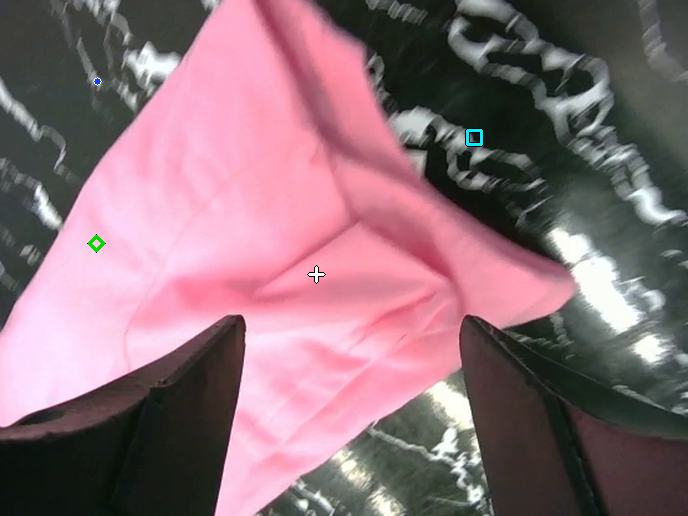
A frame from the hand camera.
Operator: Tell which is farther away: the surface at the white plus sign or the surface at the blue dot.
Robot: My answer is the surface at the blue dot.
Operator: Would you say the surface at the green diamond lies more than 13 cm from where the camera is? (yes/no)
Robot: yes
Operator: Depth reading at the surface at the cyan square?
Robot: It's 22.7 cm away.
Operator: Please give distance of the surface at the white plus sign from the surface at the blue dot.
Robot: About 17.3 cm, straight-line.
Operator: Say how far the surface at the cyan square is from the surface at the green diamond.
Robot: Best guess: 21.9 cm.
